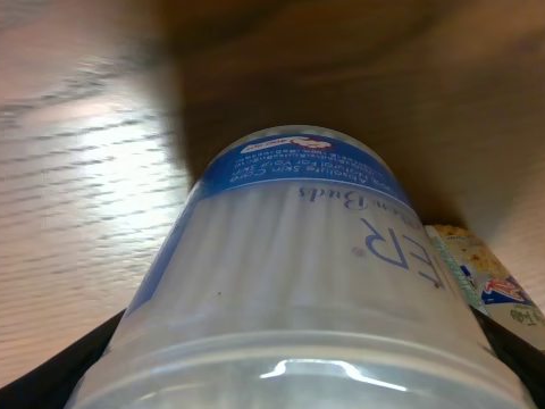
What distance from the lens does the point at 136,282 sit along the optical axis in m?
0.149

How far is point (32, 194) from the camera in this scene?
0.388 ft

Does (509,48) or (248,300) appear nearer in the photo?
(248,300)

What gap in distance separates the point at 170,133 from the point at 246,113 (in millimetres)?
23

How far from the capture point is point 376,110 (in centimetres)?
11.5

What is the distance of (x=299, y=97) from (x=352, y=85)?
0.016m

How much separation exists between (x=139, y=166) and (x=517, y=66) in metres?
0.122

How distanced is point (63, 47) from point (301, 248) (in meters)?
0.079

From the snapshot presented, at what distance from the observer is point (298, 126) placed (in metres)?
0.114

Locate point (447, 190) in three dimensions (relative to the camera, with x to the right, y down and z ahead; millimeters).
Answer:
(68, -6, 140)

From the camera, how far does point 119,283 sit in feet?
0.486

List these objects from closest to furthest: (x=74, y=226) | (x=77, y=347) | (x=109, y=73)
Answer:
(x=77, y=347) < (x=109, y=73) < (x=74, y=226)

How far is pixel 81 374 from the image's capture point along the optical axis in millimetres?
69

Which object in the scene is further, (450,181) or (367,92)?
(450,181)

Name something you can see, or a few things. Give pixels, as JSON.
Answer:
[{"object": "small printed packet", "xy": [495, 283]}]

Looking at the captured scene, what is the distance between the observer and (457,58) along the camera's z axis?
0.107 meters

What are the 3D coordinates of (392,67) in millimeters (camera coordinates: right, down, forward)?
(35, -40, 106)

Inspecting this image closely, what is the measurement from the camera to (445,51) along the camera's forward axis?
105 mm
